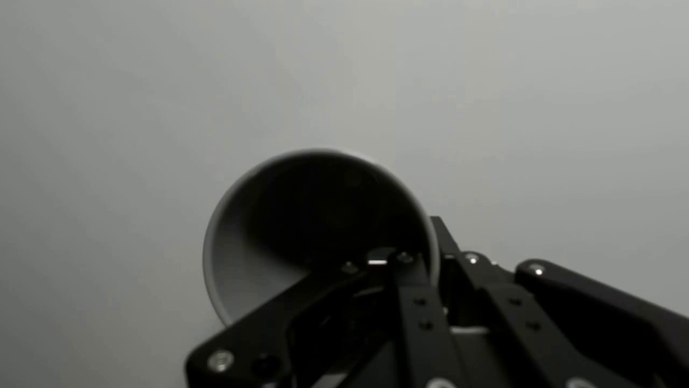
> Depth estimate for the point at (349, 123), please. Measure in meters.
about 0.307m
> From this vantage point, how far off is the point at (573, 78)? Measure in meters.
about 0.291m
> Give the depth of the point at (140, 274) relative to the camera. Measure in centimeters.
about 35.5cm
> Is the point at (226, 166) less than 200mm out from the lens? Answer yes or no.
no
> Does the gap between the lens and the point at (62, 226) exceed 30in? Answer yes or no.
no
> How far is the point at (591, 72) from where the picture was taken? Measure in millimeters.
about 290mm
